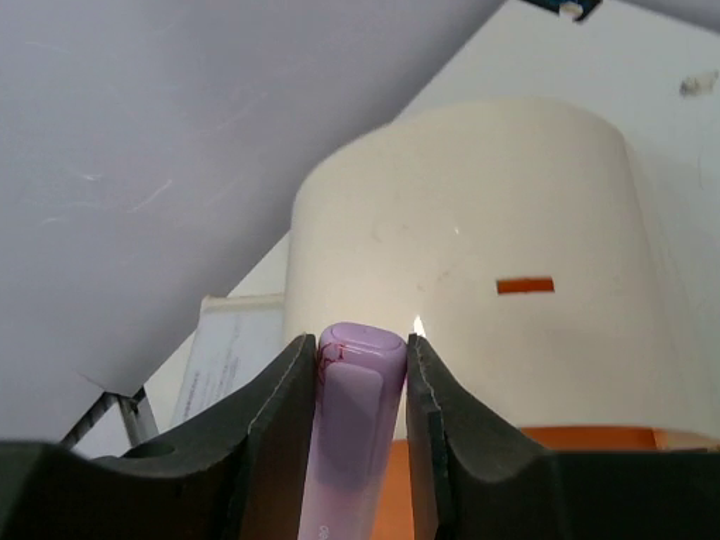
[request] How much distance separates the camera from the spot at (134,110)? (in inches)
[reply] About 22 in.
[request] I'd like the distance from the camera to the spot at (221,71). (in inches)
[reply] 23 in.
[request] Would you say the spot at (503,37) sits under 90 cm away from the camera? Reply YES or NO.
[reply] YES
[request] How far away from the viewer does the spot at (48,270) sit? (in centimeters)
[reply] About 61 cm from the camera.
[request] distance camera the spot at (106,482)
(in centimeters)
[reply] 4 cm from the camera.
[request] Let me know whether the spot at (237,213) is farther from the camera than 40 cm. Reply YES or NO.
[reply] YES
